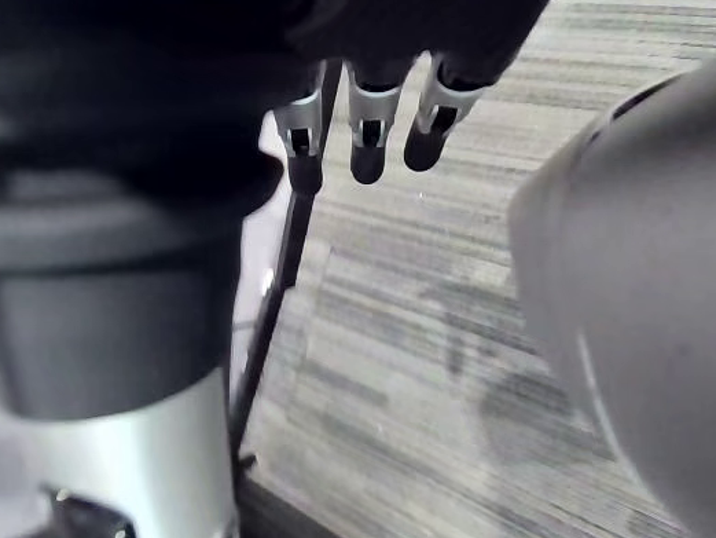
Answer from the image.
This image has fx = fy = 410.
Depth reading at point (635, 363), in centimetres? 13.1
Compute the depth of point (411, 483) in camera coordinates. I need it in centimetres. 65.3
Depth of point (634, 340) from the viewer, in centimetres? 13.0
